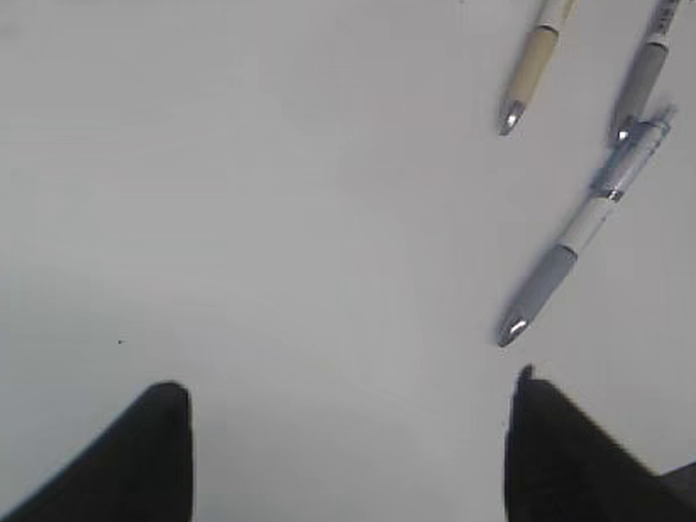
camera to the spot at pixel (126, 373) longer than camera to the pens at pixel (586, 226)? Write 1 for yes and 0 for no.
0
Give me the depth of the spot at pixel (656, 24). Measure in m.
Looks like 0.418 m.
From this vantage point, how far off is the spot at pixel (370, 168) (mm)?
372 mm from the camera.
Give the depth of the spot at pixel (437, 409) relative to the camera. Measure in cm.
It's about 38.0 cm away.
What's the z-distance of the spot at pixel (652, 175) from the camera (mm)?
Around 420 mm.
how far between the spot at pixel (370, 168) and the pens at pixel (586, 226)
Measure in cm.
Approximately 11.2 cm.
